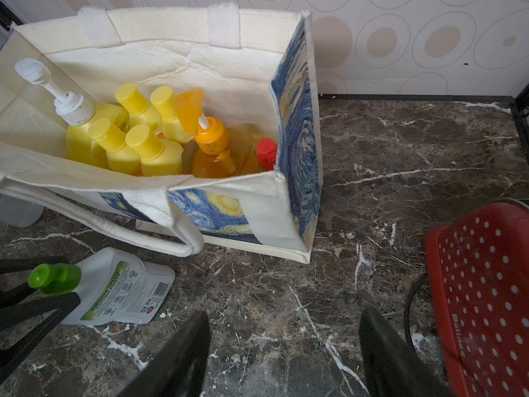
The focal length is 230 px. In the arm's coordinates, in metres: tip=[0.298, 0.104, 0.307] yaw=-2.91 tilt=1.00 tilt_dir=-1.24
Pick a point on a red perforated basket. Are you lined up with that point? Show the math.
Red perforated basket: pixel (518, 333)
Going straight down, the gripper lands at: (313, 331)
Error right in the image ≈ 0.178 m
Error up in the image ≈ -0.002 m
Image right, in the arm's axes = (cos(yaw), sin(yaw)) = (cos(-2.91), sin(-2.91)) = (-0.973, -0.230)
Image up, in the arm's axes = (-sin(yaw), cos(yaw)) = (0.230, -0.973)
Move = error right · image right + error up · image up = 0.178 · (-0.973, -0.230) + (-0.002) · (0.230, -0.973) = (-0.174, -0.039) m
New position = tip + move = (0.298, 0.104) + (-0.174, -0.039) = (0.124, 0.065) m
Distance to move = √((-0.174)² + (-0.039)²) = 0.178 m
Lined up (within 0.02 m)? 0.178 ≥ 0.02, so no
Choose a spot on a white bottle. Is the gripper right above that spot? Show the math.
White bottle: pixel (122, 287)
Going straight down, the gripper lands at: (313, 331)
Error right in the image ≈ -0.251 m
Error up in the image ≈ 0.045 m
Image right, in the arm's axes = (cos(yaw), sin(yaw)) = (cos(-2.91), sin(-2.91)) = (-0.973, -0.230)
Image up, in the arm's axes = (-sin(yaw), cos(yaw)) = (0.230, -0.973)
Move = error right · image right + error up · image up = -0.251 · (-0.973, -0.230) + 0.045 · (0.230, -0.973) = (0.255, 0.014) m
New position = tip + move = (0.298, 0.104) + (0.255, 0.014) = (0.553, 0.118) m
Distance to move = √(0.255² + 0.014²) = 0.255 m
Lined up (within 0.02 m)? 0.255 ≥ 0.02, so no
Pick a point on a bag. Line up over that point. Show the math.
Bag: pixel (227, 49)
Going straight down, the gripper lands at: (313, 331)
Error right in the image ≈ -0.065 m
Error up in the image ≈ 0.231 m
Image right, in the arm's axes = (cos(yaw), sin(yaw)) = (cos(-2.91), sin(-2.91)) = (-0.973, -0.230)
Image up, in the arm's axes = (-sin(yaw), cos(yaw)) = (0.230, -0.973)
Move = error right · image right + error up · image up = -0.065 · (-0.973, -0.230) + 0.231 · (0.230, -0.973) = (0.116, -0.210) m
New position = tip + move = (0.298, 0.104) + (0.116, -0.210) = (0.414, -0.106) m
Distance to move = √(0.116² + (-0.210)²) = 0.240 m
Already lined up (within 0.02 m)? 0.240 ≥ 0.02, so no
